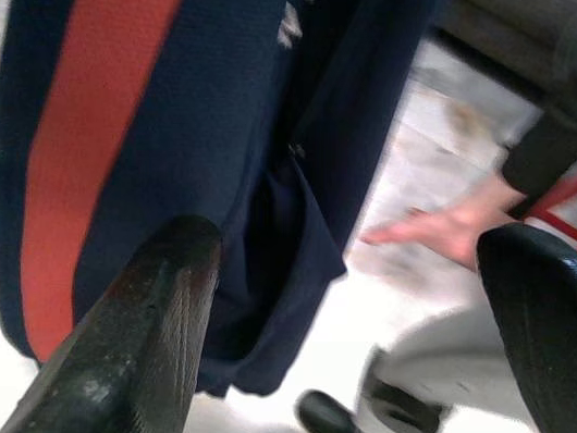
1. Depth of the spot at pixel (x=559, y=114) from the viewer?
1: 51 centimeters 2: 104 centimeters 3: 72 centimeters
3: 72 centimeters
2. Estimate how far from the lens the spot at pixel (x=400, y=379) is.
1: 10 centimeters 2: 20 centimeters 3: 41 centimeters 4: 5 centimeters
3: 41 centimeters
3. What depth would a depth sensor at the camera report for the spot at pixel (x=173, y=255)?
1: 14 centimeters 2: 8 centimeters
2: 8 centimeters
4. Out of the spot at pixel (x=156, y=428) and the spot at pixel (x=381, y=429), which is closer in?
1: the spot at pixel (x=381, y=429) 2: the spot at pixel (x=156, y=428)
2: the spot at pixel (x=156, y=428)
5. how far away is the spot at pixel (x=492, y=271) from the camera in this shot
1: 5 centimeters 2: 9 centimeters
2: 9 centimeters
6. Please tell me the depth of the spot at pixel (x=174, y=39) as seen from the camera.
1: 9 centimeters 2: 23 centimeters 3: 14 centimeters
1: 9 centimeters
